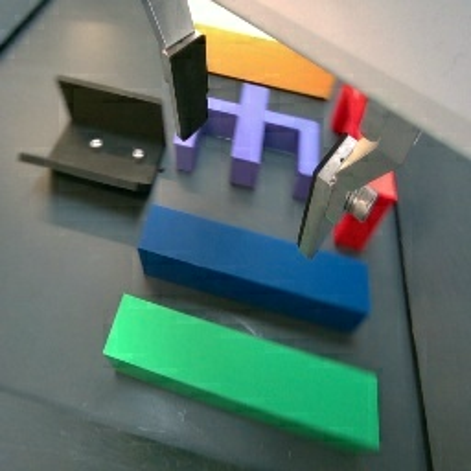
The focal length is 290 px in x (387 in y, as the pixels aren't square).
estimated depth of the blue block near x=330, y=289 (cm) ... 24.0
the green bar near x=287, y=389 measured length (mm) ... 198
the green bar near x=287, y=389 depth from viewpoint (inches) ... 8.1
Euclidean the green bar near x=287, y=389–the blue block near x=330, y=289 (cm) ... 7.3
